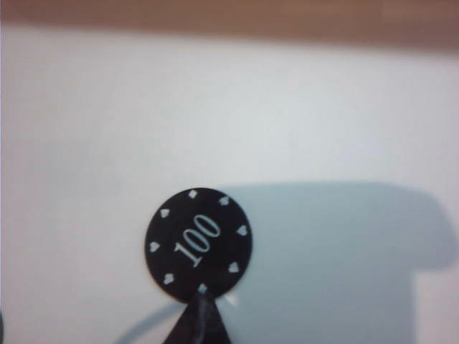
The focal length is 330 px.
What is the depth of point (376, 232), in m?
0.10
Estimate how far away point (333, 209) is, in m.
0.11
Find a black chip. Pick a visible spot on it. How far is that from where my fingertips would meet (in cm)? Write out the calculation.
Where the fingertips would meet: pixel (203, 297), depth ≈ 9.6 cm
Black chip: pixel (198, 240), depth ≈ 11.1 cm
Ahead = object depth - fingertip depth = 11.1 - 9.6 = 1.5 cm
Right of the fingertips ≈ -0.3 cm
Down from the fingertips ≈ -1.4 cm
Straight-line distance = √(ahead² + right² + down²) = √(1.5² + (-0.3)² + (-1.4)²) = 2.1 cm
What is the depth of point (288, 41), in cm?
13.2
